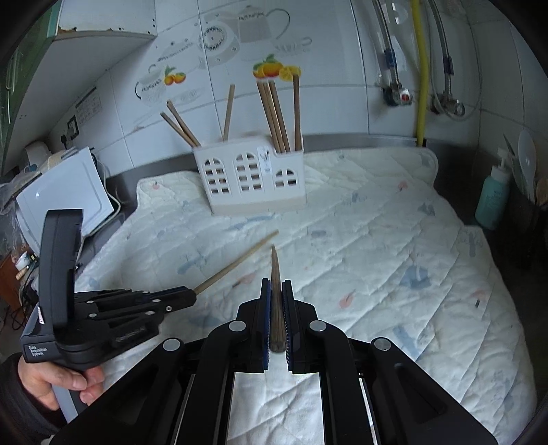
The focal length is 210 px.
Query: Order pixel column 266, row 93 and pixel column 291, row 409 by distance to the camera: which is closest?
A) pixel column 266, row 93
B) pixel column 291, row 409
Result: B
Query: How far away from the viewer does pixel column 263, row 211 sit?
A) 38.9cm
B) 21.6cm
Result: A
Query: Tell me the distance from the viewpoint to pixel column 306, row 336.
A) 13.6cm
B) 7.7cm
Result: B
